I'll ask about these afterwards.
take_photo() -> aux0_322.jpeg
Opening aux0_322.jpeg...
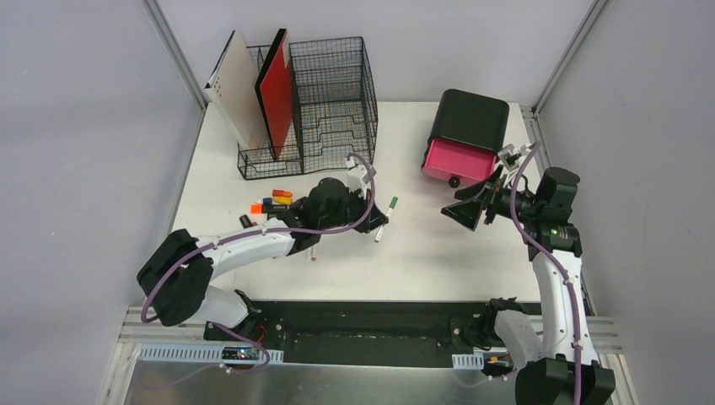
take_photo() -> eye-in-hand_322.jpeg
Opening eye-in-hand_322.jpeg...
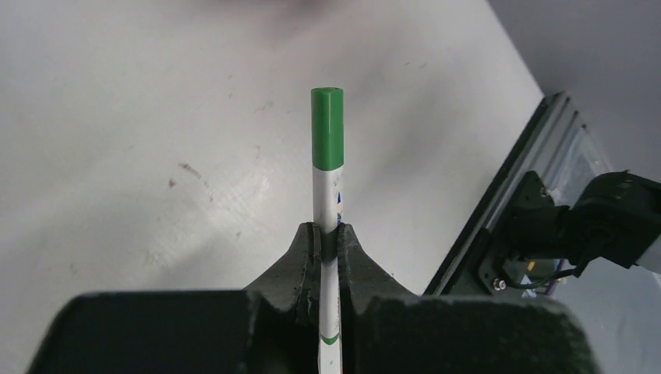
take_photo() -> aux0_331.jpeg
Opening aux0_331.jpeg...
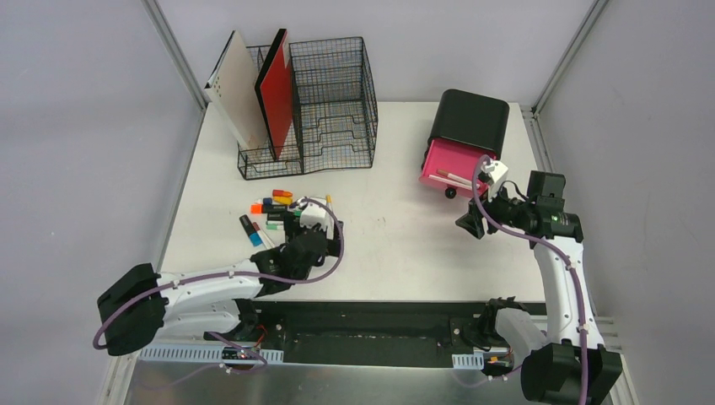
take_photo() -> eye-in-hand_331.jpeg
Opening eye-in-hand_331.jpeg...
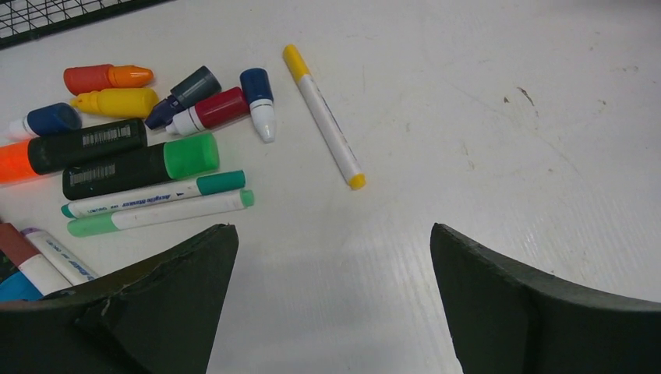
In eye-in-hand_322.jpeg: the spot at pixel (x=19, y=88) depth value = 20.2 centimetres
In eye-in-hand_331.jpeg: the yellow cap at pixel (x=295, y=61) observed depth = 25.3 centimetres
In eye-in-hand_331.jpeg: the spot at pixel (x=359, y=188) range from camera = 23.2 centimetres
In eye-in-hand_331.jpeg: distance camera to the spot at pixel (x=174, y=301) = 9.4 centimetres
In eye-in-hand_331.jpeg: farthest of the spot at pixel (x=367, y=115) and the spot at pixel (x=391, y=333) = the spot at pixel (x=367, y=115)
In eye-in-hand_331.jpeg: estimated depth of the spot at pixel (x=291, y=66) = 25.4 centimetres
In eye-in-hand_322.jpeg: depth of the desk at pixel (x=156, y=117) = 23.9 centimetres
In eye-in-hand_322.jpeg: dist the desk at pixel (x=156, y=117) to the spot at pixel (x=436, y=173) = 27.8 centimetres
